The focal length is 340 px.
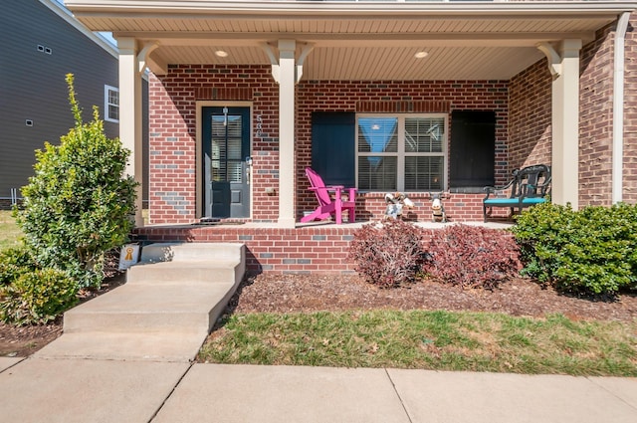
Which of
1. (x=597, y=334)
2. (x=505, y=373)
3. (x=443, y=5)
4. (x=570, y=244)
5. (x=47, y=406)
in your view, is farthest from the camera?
(x=443, y=5)

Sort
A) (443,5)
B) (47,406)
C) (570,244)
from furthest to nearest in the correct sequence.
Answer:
(443,5) → (570,244) → (47,406)

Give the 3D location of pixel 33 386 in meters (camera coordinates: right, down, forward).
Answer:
(-1.78, 1.09, 2.14)

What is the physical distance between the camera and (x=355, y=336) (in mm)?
2799

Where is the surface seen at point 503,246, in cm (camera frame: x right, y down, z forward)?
(220, 42, 409)

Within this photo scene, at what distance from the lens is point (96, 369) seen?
2346 mm

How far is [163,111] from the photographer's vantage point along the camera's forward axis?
614cm

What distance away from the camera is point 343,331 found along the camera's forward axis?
287 centimetres

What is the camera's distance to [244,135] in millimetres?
6355

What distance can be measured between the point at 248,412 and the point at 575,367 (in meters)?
2.31

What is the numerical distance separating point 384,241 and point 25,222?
3878 mm

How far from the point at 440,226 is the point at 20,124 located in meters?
12.9

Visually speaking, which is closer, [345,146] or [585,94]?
[585,94]

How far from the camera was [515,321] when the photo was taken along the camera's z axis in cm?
309

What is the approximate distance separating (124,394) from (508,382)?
2438 millimetres

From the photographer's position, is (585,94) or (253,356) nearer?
(253,356)

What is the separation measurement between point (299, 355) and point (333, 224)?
3.01 meters

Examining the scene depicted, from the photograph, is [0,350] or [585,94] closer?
[0,350]

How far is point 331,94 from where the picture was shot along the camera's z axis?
6.69m

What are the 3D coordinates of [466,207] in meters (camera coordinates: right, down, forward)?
(2.90, -0.08, 6.73)

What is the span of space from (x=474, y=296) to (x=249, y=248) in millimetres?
2783

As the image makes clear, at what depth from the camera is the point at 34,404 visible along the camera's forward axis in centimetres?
197

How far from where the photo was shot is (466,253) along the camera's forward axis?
13.3ft
